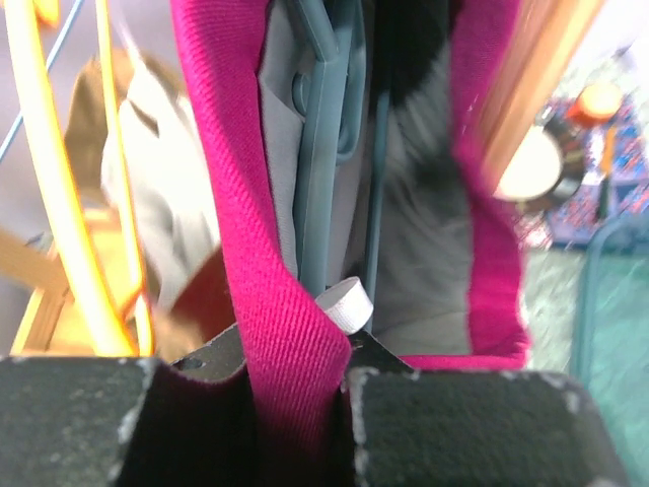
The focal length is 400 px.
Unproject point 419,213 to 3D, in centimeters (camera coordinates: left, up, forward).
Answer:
(-6.2, 2.1, 25.7)

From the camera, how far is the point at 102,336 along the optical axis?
14.3 centimetres

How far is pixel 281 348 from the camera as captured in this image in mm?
69

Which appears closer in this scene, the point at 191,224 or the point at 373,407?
the point at 373,407

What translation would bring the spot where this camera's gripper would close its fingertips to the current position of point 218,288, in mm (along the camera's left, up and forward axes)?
(67, -12, 128)

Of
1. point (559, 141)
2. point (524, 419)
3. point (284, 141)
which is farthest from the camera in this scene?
point (559, 141)

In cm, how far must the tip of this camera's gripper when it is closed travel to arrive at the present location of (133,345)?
7.1

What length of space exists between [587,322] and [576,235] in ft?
0.430

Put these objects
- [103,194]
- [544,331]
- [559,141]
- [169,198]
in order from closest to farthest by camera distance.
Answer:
[103,194], [169,198], [544,331], [559,141]

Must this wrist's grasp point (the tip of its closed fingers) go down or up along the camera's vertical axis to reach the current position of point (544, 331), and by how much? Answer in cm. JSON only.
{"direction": "down", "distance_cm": 10.4}

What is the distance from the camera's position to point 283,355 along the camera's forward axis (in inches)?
2.70

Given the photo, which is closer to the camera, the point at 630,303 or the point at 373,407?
the point at 373,407

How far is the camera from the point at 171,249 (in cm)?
44.4

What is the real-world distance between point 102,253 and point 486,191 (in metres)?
0.615

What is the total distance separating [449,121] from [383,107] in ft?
0.132

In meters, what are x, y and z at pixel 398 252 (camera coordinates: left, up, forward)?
(-0.048, -0.004, 0.254)

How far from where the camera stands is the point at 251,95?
9.2cm

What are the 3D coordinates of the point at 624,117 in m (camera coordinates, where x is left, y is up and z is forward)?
(-0.525, 0.225, 0.685)

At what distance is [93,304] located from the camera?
0.463 feet

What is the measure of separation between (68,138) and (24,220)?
373 mm

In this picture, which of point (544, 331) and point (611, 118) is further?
point (611, 118)

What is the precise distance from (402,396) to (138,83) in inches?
16.04

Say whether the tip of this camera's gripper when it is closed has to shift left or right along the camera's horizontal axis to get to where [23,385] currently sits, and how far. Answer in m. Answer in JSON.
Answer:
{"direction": "left", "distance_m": 0.019}

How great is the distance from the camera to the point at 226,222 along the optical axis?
75mm

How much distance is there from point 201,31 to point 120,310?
0.122 m

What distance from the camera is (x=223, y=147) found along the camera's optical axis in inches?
3.01

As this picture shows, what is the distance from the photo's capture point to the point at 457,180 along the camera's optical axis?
0.251 m
